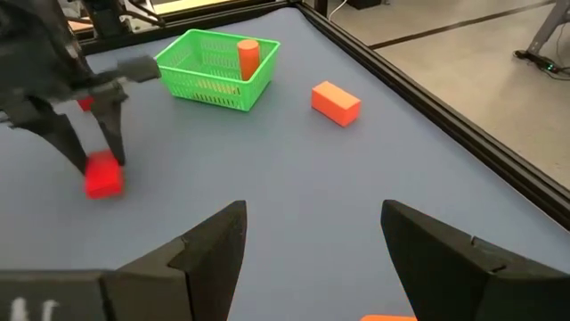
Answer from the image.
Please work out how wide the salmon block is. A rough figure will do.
The salmon block: about 0.04m.
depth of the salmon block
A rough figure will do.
About 0.36m.
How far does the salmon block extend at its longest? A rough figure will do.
0.07m, roughly.
